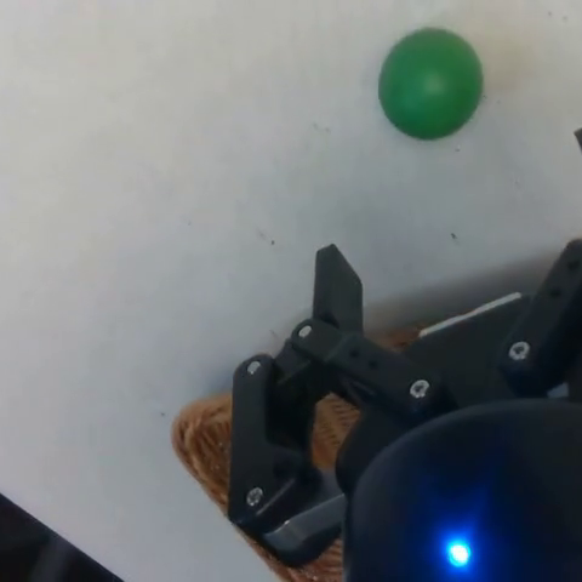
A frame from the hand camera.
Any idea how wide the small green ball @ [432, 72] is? about 4.0 cm
